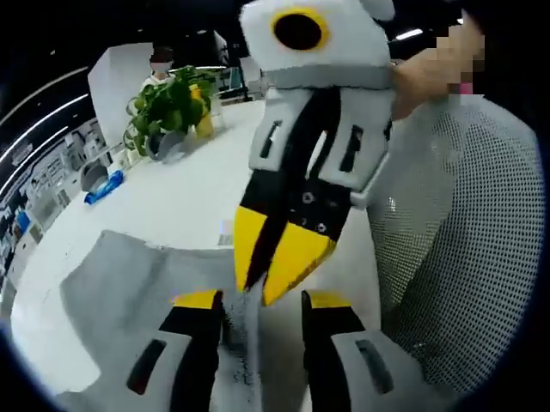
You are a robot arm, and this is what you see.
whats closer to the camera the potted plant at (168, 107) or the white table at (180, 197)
the white table
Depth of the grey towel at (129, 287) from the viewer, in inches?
6.3 inches
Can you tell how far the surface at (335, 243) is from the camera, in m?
0.078 meters
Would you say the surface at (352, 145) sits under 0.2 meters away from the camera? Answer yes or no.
yes
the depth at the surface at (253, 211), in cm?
9.6 centimeters
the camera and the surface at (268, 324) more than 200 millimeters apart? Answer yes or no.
no
